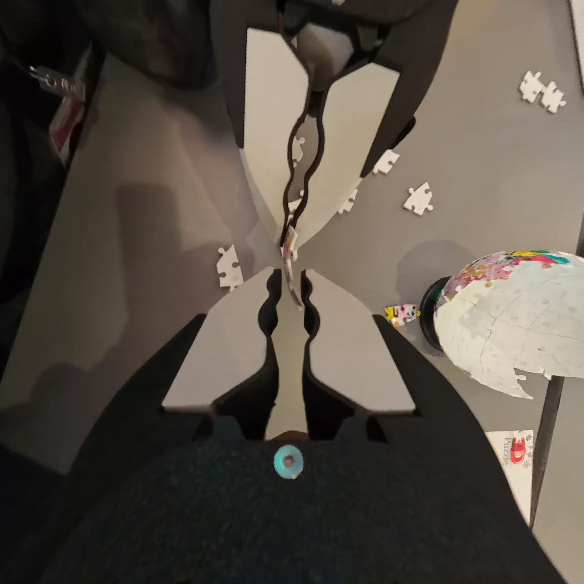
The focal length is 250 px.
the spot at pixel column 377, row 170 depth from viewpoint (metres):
0.273
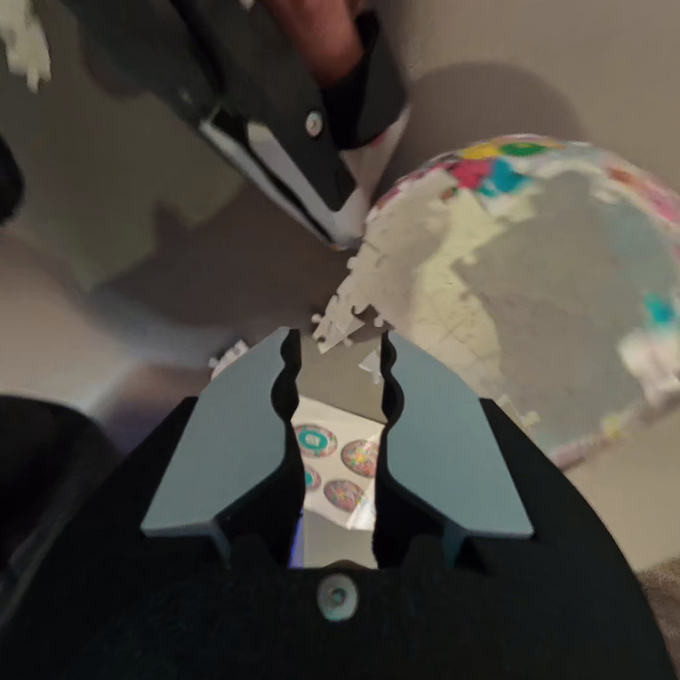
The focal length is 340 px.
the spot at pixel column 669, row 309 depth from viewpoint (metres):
0.089
